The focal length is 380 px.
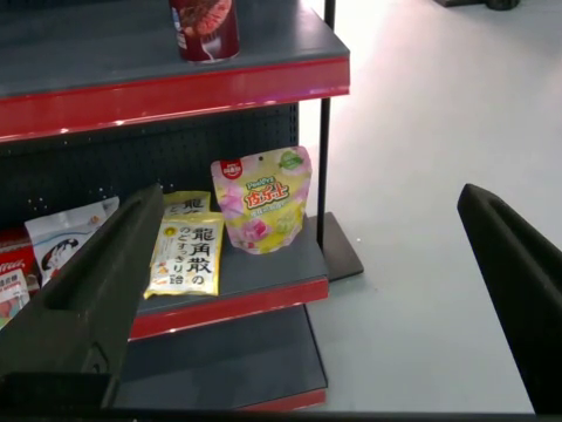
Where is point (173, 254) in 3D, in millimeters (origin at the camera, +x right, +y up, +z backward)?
(-199, -83, -724)

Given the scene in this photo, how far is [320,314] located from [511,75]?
1.955m

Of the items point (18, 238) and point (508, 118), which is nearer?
point (18, 238)

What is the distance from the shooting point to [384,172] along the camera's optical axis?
1.679 metres

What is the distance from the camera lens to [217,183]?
2.119ft

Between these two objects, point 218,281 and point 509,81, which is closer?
point 218,281

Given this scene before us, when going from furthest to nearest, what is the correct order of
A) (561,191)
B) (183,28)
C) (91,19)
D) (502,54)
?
(502,54) > (561,191) > (91,19) > (183,28)

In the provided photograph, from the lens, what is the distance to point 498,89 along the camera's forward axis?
2.153 meters

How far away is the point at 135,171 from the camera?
82.8 centimetres

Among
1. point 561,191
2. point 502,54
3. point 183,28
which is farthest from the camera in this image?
point 502,54

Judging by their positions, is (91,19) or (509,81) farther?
(509,81)

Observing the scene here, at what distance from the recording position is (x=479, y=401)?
105.3 cm

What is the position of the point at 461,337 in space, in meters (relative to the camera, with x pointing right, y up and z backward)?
(0.553, -0.385, -1.175)

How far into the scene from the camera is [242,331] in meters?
1.071

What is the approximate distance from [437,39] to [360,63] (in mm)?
640

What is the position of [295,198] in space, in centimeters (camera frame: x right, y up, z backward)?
(2.8, 2.1, -70.5)

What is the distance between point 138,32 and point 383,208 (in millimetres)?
1231

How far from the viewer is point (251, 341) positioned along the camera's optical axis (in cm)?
104.9

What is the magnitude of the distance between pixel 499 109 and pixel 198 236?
1911 mm

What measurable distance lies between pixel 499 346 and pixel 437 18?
2422mm

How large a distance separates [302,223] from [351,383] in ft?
1.795

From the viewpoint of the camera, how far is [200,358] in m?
1.020

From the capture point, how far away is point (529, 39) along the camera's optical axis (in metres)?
2.567
